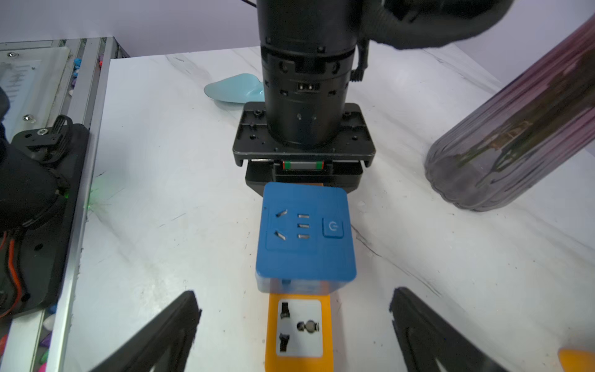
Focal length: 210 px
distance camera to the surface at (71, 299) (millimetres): 176
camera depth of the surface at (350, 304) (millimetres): 196
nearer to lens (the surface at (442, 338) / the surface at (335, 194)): surface at (442, 338)
